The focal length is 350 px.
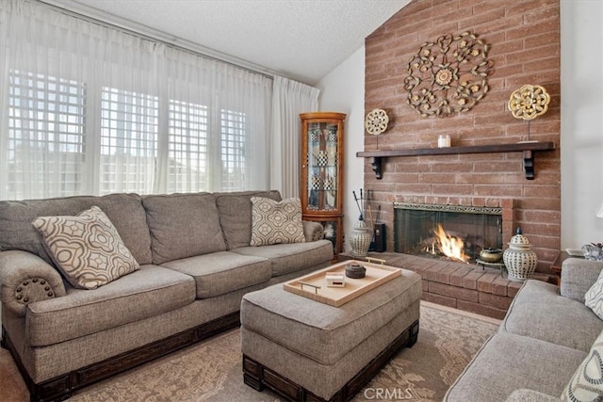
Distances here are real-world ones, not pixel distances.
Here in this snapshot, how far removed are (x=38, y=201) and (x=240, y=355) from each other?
162cm

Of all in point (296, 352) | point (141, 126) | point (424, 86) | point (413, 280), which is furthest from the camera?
point (424, 86)

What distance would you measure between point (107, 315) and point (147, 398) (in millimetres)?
460

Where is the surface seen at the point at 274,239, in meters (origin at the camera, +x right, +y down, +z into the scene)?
(-0.25, 0.36, 3.31)

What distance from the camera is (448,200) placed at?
356cm

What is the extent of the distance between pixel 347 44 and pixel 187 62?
185 centimetres

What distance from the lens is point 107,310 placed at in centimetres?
183

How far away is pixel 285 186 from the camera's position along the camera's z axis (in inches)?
172

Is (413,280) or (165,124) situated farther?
(165,124)

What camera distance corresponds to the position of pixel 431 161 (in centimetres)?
367

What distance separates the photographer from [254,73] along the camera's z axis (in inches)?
161

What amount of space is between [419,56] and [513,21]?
87cm

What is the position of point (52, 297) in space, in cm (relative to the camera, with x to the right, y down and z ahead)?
(-124, 48, 175)

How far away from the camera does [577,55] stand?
290 cm

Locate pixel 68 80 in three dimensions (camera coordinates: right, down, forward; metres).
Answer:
(-1.75, -0.90, 2.65)

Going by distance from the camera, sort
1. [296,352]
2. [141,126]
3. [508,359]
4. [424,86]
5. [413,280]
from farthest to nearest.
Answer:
1. [424,86]
2. [141,126]
3. [413,280]
4. [296,352]
5. [508,359]

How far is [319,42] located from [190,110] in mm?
1618

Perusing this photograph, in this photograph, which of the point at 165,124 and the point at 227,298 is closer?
the point at 227,298

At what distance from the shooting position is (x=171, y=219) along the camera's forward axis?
281 cm

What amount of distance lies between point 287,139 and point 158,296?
2774 mm

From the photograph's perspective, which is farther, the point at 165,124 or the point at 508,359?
the point at 165,124

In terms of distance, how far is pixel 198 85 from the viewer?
11.6ft

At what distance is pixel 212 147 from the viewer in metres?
3.67
